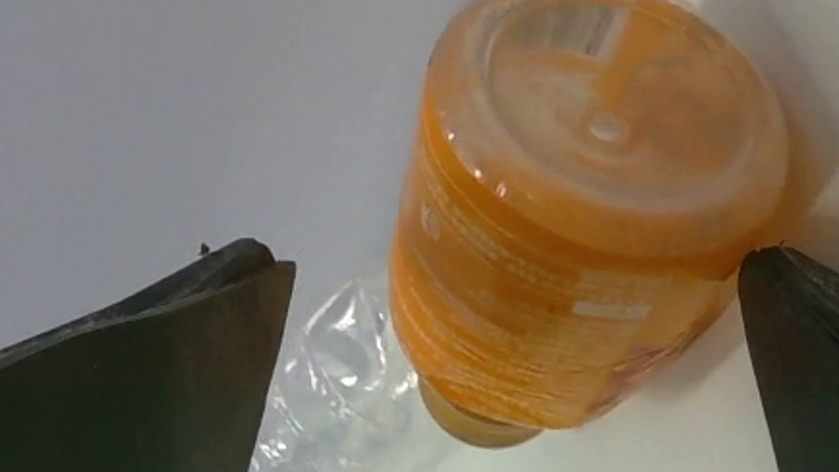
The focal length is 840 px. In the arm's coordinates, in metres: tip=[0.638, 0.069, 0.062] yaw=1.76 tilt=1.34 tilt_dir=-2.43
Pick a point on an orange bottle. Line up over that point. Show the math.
Orange bottle: pixel (596, 175)
Going straight down, the gripper lands at: (514, 256)
Error right in the picture ≈ 0.032 m
Error up in the picture ≈ 0.011 m
Picture right, in the arm's axes = (cos(yaw), sin(yaw)) = (cos(1.76), sin(1.76)) = (-0.188, 0.982)
Picture up, in the arm's axes = (-sin(yaw), cos(yaw)) = (-0.982, -0.188)
Move = error right × picture right + error up × picture up = 0.032 × (-0.188, 0.982) + 0.011 × (-0.982, -0.188) = (-0.017, 0.029) m
Target = tip + move = (0.638, 0.069) + (-0.017, 0.029) = (0.621, 0.098) m
Length of the move = √((-0.017)² + 0.029²) = 0.034 m
Lined up to begin with (within 0.02 m)? 0.034 ≥ 0.02, so no
